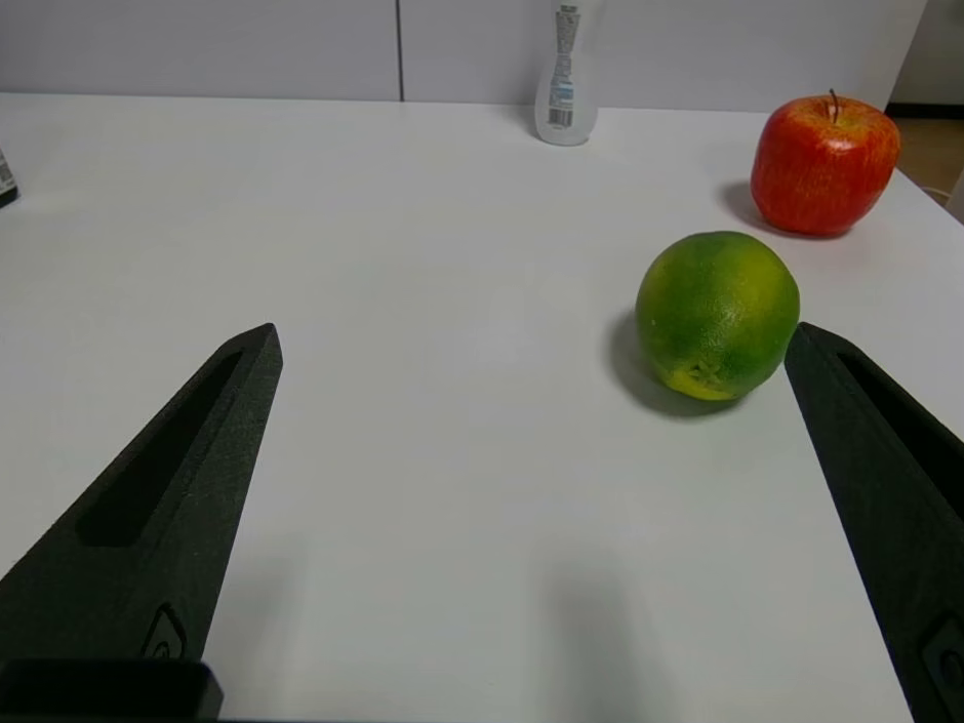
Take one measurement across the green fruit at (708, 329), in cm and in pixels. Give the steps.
Physical span ~ 7.1 cm
Edges: (683, 393), (747, 235)
Span in the image = sqrt((747 - 683)**2 + (393 - 235)**2) = 170 px
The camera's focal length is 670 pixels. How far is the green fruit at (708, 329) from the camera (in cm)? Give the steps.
Depth = focal length * physical span / span in the image = 670 * 7.1 / 170 = 28.0 cm
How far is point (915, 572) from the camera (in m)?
0.09
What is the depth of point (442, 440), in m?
0.28
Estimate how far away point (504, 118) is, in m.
0.58
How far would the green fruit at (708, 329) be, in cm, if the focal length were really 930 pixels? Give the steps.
Depth = focal length * physical span / span in the image = 930 * 7.1 / 170 = 38.8 cm
